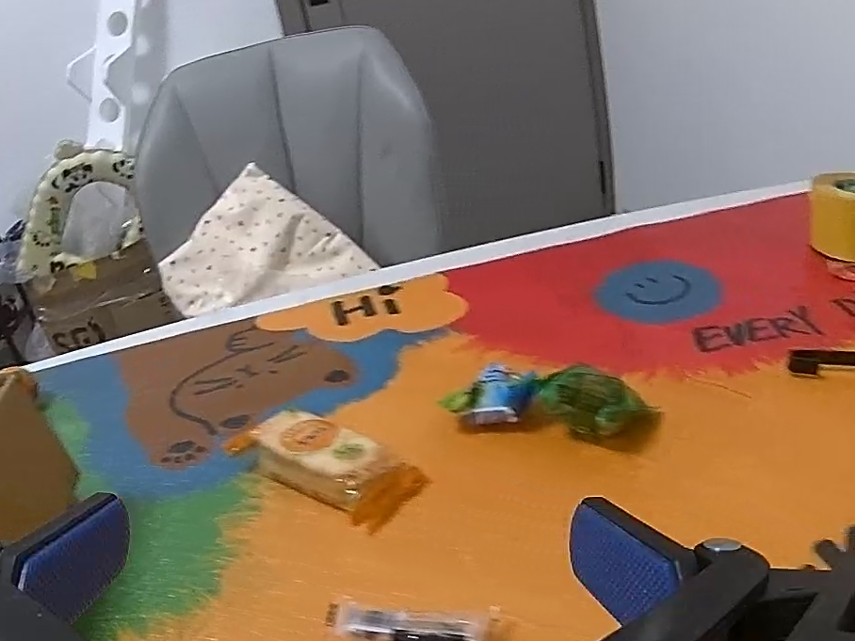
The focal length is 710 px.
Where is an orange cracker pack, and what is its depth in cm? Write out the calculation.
Location: (328, 461)
Edge pixels: (317, 499), (353, 430)
Apparent span = sqrt((353 - 317)^2 + (499 - 430)^2) = 78 px
Actual span: about 4.1 cm
Depth = focal length * actual span / apparent span = 710 * 4.1 / 78 = 37.3 cm
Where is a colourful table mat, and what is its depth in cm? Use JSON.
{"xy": [747, 466], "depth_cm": 30.6}
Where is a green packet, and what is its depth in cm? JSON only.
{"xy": [591, 405], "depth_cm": 33.9}
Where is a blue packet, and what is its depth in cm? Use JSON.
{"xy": [492, 395], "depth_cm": 37.3}
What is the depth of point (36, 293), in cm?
171.3
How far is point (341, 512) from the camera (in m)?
0.35
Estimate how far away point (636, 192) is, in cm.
184.8
